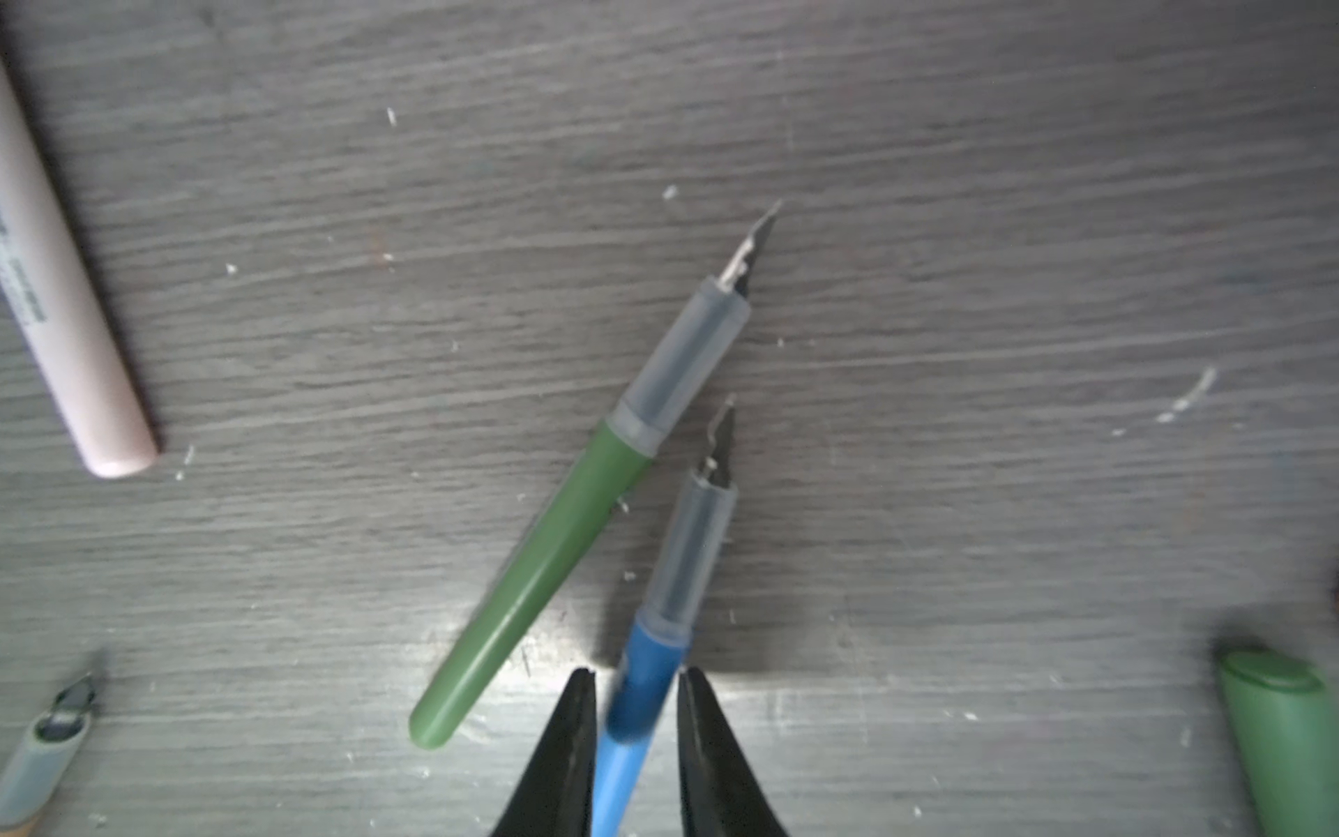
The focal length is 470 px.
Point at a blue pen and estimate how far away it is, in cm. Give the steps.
Position in the image: (667, 614)
Edge pixels: (638, 610), (693, 628)
Span in the image = sqrt((693 - 638)^2 + (628 - 610)^2) = 58 px
Actual span: about 1.2 cm
Distance = focal length * actual span / span in the image = 470 * 1.2 / 58 = 9.7 cm
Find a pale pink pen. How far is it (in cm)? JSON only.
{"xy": [95, 393], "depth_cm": 9.5}
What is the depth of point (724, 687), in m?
0.103
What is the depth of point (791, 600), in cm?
9.8
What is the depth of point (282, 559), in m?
0.105
